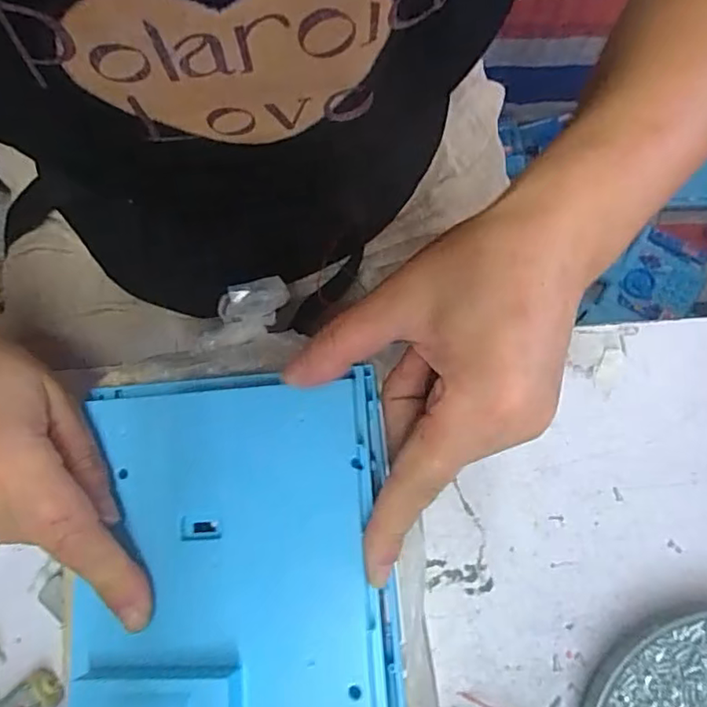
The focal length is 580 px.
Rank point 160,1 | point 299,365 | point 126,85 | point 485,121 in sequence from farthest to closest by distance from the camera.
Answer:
1. point 485,121
2. point 299,365
3. point 126,85
4. point 160,1

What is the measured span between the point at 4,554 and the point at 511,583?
256mm

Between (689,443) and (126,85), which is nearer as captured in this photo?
(126,85)

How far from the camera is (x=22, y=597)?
280 millimetres

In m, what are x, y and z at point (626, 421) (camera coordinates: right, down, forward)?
(0.138, 0.035, 0.301)

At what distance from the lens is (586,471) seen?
0.295 m

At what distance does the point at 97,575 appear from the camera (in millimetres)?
206

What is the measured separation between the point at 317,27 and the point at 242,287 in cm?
11.9

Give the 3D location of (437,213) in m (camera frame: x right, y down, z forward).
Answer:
(0.057, -0.097, 0.412)

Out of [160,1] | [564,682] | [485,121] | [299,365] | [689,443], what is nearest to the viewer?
[160,1]

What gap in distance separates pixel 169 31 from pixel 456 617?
0.267 metres

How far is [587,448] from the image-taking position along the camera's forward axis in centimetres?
29.8

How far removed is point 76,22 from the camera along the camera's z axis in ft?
0.540

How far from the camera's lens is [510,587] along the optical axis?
280 millimetres

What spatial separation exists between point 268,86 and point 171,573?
18.5 cm

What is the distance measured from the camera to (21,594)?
28.1cm

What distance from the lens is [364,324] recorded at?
0.722ft

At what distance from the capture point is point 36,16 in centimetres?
16.4

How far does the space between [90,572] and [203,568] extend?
41mm

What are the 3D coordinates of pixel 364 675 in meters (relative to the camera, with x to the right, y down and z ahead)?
(0.003, 0.117, 0.206)

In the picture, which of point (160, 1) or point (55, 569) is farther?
point (55, 569)

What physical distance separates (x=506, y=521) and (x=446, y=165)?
0.231 m
